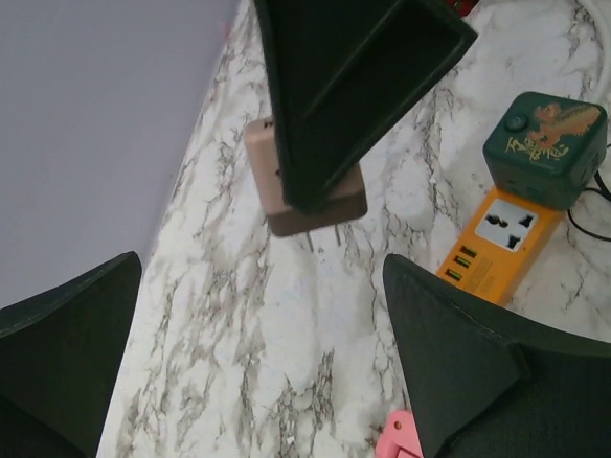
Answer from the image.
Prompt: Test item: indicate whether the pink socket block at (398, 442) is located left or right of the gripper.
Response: right

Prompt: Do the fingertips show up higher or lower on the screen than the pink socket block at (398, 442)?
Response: higher

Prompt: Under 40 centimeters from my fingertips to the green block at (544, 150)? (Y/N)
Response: Y

